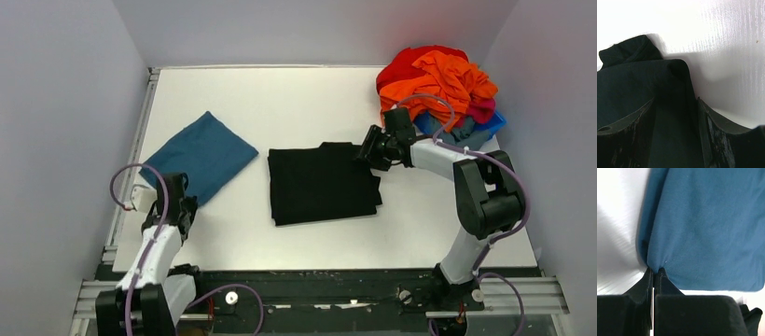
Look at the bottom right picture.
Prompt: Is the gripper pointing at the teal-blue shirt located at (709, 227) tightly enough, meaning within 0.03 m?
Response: no

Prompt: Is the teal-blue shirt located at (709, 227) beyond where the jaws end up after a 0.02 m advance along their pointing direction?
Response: yes

